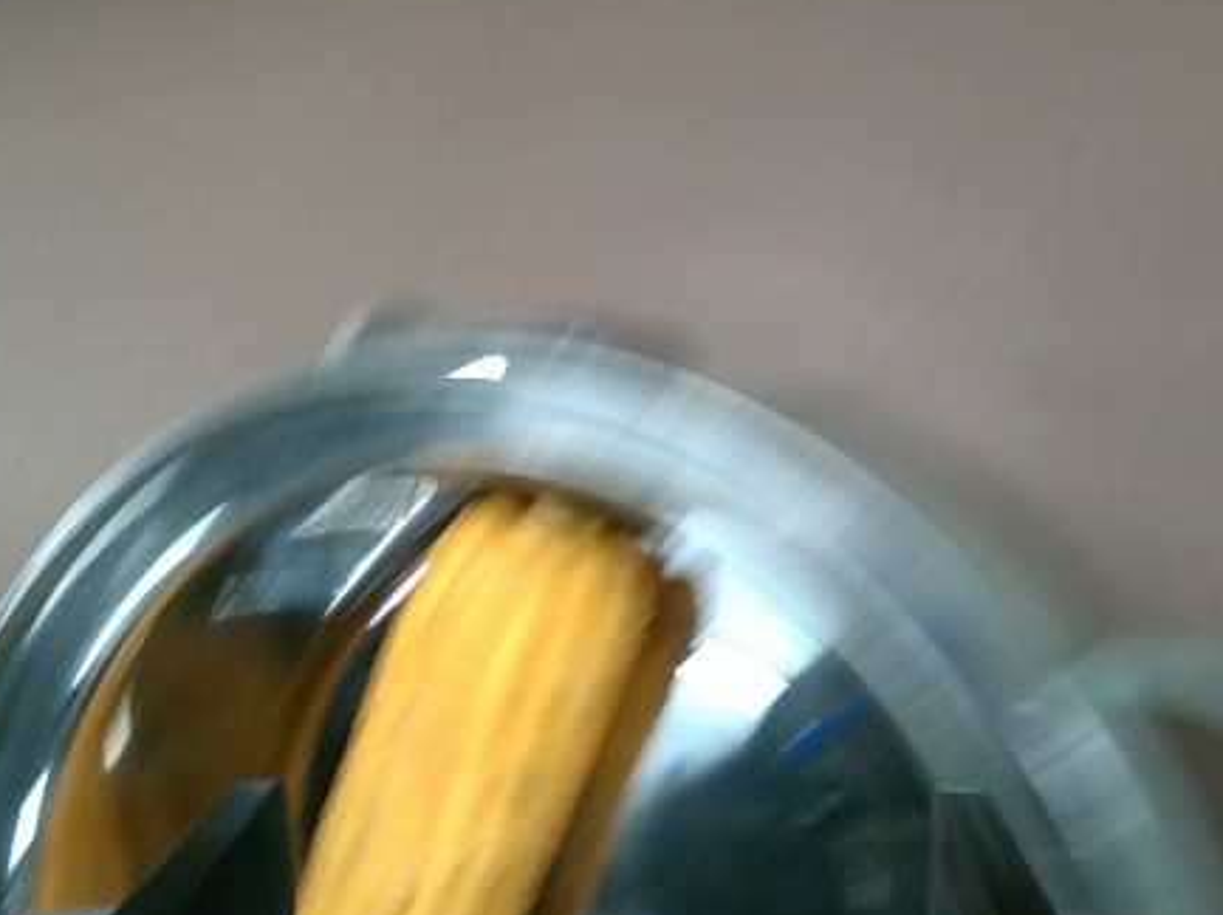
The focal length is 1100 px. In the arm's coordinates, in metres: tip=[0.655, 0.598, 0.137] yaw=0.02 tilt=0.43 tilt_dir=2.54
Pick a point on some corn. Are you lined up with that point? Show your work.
Corn: pixel (521, 682)
Spot straight below the gripper: (785, 724)
Error right in the image ≈ -0.026 m
Error up in the image ≈ 0.018 m
Image right, in the arm's axes = (cos(yaw), sin(yaw)) = (cos(0.02), sin(0.02)) = (1.000, 0.020)
Image up, in the arm's axes = (-sin(yaw), cos(yaw)) = (-0.020, 1.000)
Move = error right * image right + error up * image up = -0.026 * (1.000, 0.020) + 0.018 * (-0.020, 1.000) = (-0.026, 0.017) m
New position = tip + move = (0.655, 0.598) + (-0.026, 0.017) = (0.629, 0.615) m
Distance to move = sqrt((-0.026)^2 + 0.017^2) = 0.031 m
Lined up (within 0.02 m)? 0.031 >= 0.02, so no
